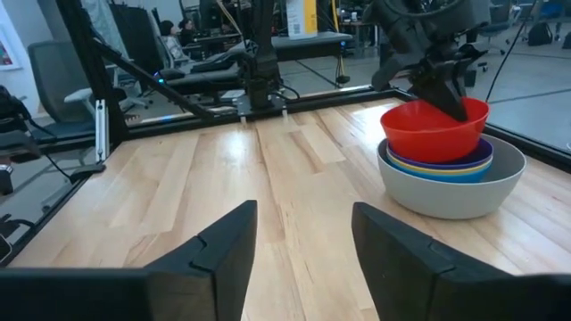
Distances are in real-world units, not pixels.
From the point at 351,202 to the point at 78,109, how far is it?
2.315 m

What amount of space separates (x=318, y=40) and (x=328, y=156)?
73.8cm

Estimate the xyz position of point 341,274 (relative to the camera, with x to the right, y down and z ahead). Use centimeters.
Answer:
(5.8, 11.1, 28.6)

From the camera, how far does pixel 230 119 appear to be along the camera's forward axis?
758mm

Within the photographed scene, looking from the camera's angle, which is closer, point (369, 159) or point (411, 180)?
point (411, 180)

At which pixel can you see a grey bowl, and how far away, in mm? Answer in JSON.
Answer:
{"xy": [451, 193], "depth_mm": 301}

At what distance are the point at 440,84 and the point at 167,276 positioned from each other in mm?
404

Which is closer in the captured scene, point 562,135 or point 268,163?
point 268,163

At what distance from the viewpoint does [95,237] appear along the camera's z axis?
15.09 inches

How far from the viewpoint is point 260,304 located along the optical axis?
0.870ft

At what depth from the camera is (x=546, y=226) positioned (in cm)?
31.1

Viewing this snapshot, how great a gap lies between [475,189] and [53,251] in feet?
1.650

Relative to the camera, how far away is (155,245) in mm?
356

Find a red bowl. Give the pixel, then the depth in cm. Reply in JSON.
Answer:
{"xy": [432, 134], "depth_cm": 31.8}

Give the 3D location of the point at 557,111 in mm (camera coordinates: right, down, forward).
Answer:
(2646, -483, 2758)

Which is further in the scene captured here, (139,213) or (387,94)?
(387,94)

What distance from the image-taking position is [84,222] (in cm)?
41.9

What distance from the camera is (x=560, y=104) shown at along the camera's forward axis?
2.898 metres

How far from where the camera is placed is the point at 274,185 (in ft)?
1.487
